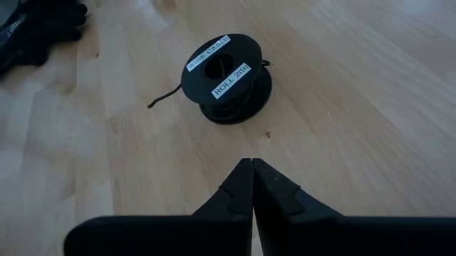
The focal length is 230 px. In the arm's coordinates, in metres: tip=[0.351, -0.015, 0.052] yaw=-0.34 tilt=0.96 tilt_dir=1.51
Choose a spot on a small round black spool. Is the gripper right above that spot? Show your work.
Small round black spool: pixel (241, 102)
Where the gripper would land: (277, 197)
Gap right in the image ≈ -0.016 m
Gap up in the image ≈ 0.070 m
Image right, in the arm's axes = (cos(yaw), sin(yaw)) = (cos(-0.34), sin(-0.34)) = (0.943, -0.333)
Image up, in the arm's axes = (-sin(yaw), cos(yaw)) = (0.333, 0.943)
Move = gap right · image right + gap up · image up = -0.016 · (0.943, -0.333) + 0.070 · (0.333, 0.943) = (0.008, 0.071) m
New position = tip + move = (0.351, -0.015) + (0.008, 0.071) = (0.359, 0.056) m
Length of the move = √(0.008² + 0.071²) = 0.071 m
Lined up (within 0.02 m)? 0.071 ≥ 0.02, so no
